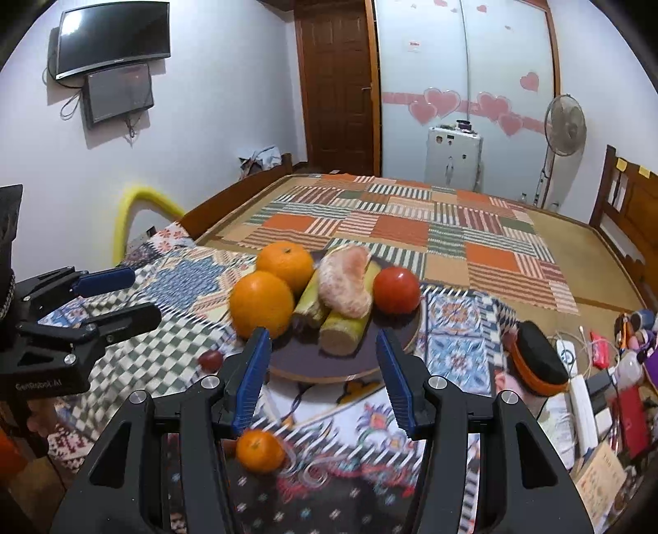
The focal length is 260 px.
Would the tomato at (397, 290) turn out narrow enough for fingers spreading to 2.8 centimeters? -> Nope
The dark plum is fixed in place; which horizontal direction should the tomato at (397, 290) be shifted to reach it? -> Left
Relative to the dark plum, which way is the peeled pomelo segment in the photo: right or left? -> Right
